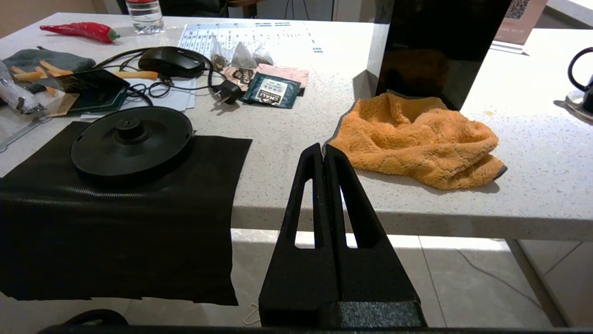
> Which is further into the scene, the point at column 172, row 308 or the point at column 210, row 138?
The farther one is the point at column 172, row 308.
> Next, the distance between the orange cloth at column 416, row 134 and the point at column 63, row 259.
0.422 m or so.
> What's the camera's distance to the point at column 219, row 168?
0.342 m or so.
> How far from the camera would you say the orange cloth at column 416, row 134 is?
0.368 m from the camera.
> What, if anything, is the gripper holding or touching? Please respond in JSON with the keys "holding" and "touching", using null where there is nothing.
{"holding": null, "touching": null}
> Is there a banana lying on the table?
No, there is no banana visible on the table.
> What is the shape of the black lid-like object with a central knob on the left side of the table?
It is round, like a flat disc.
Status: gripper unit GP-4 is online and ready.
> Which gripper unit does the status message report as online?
GP-4
